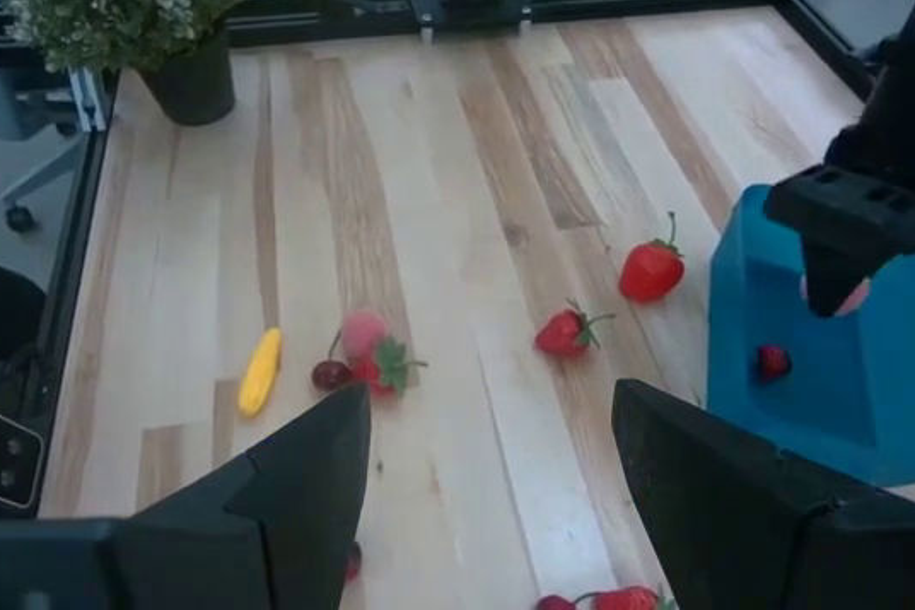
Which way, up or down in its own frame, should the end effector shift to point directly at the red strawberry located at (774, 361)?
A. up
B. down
B

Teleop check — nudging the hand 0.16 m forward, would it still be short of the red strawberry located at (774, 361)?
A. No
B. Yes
B

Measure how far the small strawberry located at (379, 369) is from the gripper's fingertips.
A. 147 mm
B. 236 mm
B

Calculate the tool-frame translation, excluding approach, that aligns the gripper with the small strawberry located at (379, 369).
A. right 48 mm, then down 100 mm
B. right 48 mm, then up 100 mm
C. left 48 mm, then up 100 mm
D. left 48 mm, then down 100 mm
D

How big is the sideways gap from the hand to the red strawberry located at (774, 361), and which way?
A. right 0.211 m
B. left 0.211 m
A

